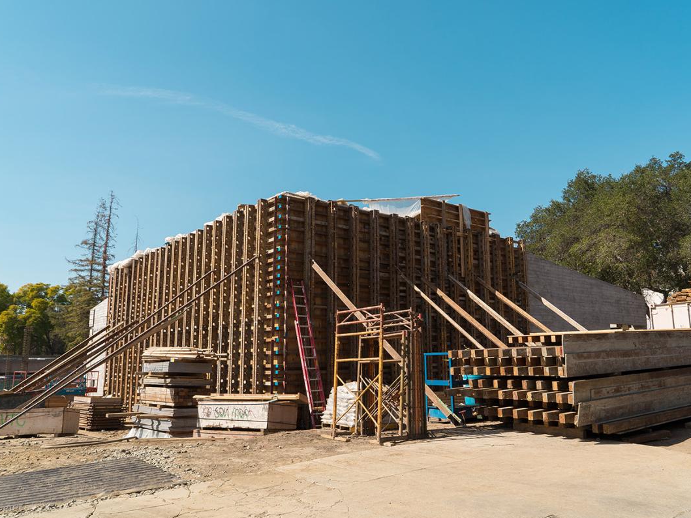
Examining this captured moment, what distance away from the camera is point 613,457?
9194 mm

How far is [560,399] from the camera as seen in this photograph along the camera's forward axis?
10.7 m

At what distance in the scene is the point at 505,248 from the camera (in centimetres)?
2310

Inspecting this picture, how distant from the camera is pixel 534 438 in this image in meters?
11.6

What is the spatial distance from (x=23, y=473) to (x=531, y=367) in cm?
930

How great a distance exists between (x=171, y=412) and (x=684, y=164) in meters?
44.2

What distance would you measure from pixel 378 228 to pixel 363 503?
42.3ft

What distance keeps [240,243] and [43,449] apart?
871cm

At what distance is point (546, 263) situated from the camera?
24.4 metres

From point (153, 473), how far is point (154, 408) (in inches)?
324

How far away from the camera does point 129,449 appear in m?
11.2

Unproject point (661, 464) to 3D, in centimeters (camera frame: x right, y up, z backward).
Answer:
(510, -331, -858)

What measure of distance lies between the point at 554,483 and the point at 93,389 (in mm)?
28051

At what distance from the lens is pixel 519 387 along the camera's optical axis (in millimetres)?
12206

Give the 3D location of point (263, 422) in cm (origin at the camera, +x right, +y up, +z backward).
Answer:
(-202, -406, -1359)

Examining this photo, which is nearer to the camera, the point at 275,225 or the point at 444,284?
the point at 275,225

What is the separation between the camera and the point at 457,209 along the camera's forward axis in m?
21.6

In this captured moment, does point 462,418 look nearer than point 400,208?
Yes

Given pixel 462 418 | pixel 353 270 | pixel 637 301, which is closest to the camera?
pixel 462 418

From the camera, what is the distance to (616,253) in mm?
32928

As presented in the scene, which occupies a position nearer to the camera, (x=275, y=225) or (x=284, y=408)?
(x=284, y=408)

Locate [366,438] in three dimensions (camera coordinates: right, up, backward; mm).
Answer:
(458, -3908, -11811)

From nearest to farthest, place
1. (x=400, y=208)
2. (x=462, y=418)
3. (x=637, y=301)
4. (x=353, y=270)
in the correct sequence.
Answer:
(x=462, y=418) → (x=353, y=270) → (x=400, y=208) → (x=637, y=301)
